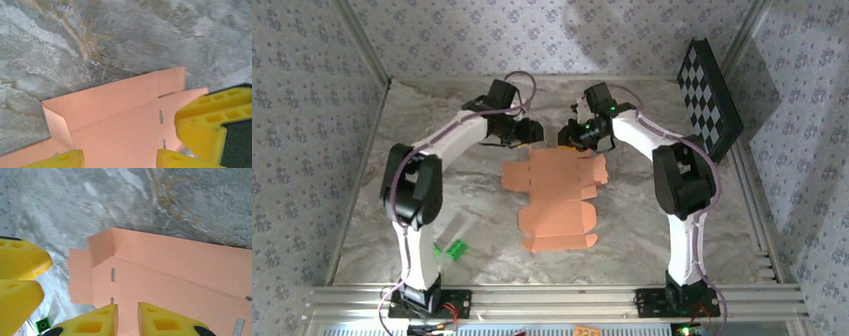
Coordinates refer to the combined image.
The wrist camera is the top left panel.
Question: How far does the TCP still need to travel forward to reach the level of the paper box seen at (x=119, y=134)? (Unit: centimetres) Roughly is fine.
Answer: 10 cm

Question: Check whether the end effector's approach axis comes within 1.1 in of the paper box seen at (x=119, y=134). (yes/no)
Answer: no

